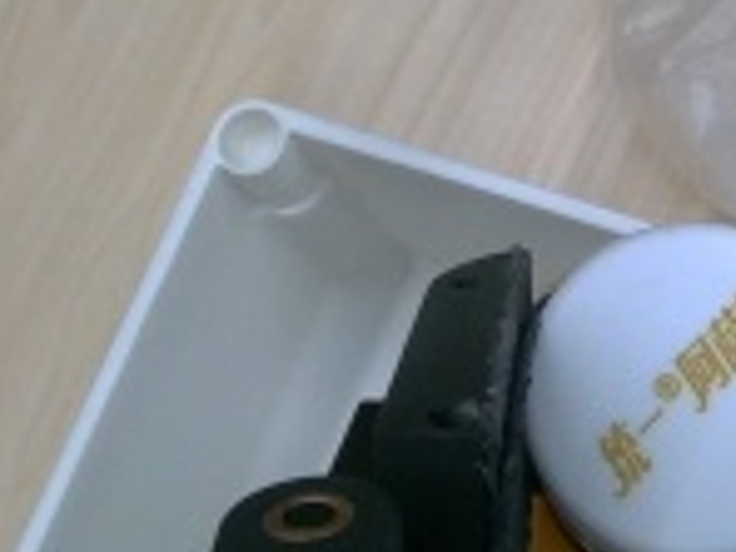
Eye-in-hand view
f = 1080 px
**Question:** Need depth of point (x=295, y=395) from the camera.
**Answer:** approximately 33 centimetres

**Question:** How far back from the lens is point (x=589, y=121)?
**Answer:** approximately 33 centimetres

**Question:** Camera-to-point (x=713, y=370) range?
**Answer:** approximately 9 centimetres

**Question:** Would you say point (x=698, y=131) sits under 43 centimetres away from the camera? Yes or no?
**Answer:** yes

